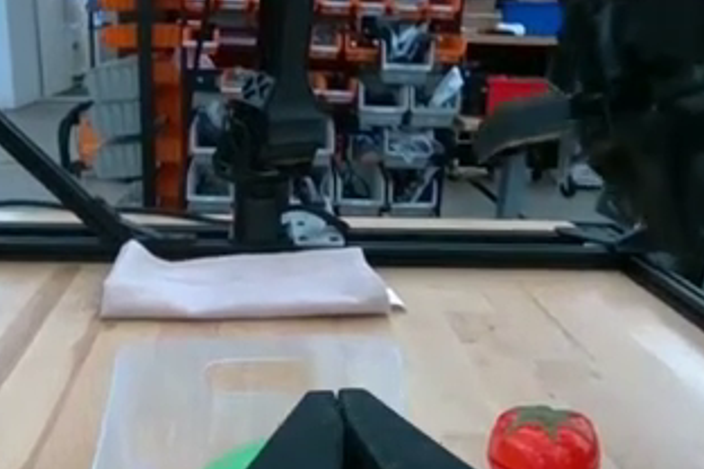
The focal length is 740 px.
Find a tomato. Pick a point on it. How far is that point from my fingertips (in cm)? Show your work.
Where the fingertips would meet: at (334, 417), depth: about 10.9 cm
Tomato: at (542, 436), depth: about 36.0 cm
Forward = object depth - fingertip depth = 36.0 - 10.9 = 25.1 cm
Right of the fingertips: about 12.7 cm
Down from the fingertips: about 5.2 cm
Total distance = sqrt(forward^2 + right^2 + down^2) = sqrt(25.1^2 + 12.7^2 + 5.2^2) = 28.6 cm
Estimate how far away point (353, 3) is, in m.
1.943
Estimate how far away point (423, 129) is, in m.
2.024
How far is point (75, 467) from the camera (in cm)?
39.9
